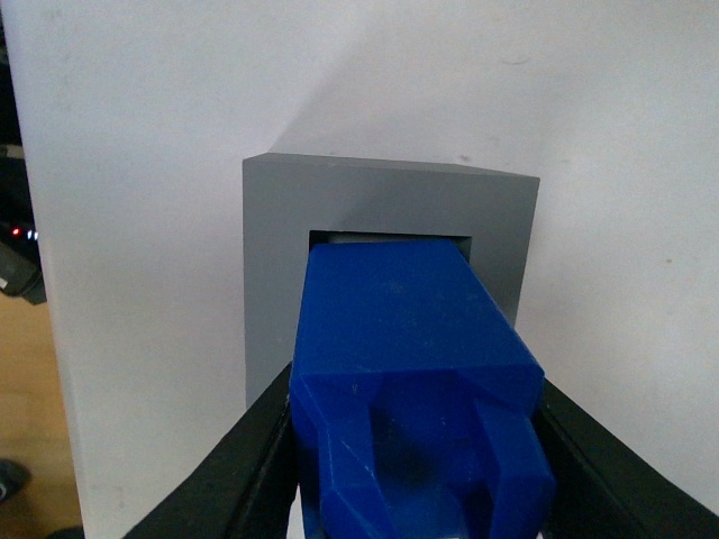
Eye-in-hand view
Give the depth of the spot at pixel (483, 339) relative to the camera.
0.082 m.
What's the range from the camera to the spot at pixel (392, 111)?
0.207 m.
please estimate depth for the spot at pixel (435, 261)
0.120 m.
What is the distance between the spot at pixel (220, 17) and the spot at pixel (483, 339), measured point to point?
0.180 m.
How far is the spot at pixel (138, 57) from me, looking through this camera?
0.187 m.
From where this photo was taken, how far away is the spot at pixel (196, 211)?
0.207 m.
